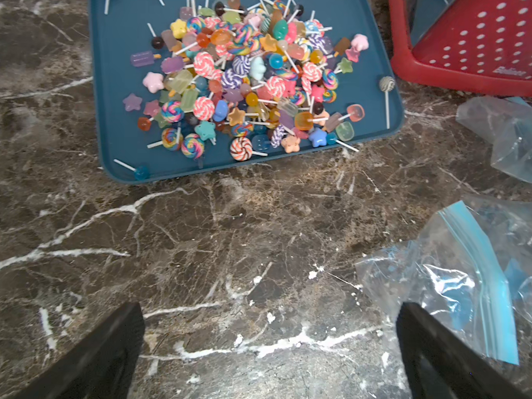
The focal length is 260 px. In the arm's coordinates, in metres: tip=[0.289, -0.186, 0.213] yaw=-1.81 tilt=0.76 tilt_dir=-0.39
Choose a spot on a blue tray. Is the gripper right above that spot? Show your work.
Blue tray: pixel (120, 31)
Going straight down, the gripper lands at: (244, 274)
Error right in the picture ≈ -0.165 m
Error up in the picture ≈ 0.276 m
Picture right, in the arm's axes = (cos(yaw), sin(yaw)) = (cos(-1.81), sin(-1.81)) = (-0.237, -0.972)
Picture up, in the arm's axes = (-sin(yaw), cos(yaw)) = (0.972, -0.237)
Move = error right · picture right + error up · picture up = -0.165 · (-0.237, -0.972) + 0.276 · (0.972, -0.237) = (0.307, 0.095) m
Target = tip + move = (0.289, -0.186) + (0.307, 0.095) = (0.596, -0.091) m
Distance to move = √(0.307² + 0.095²) = 0.321 m
Lined up (within 0.02 m)? 0.321 ≥ 0.02, so no
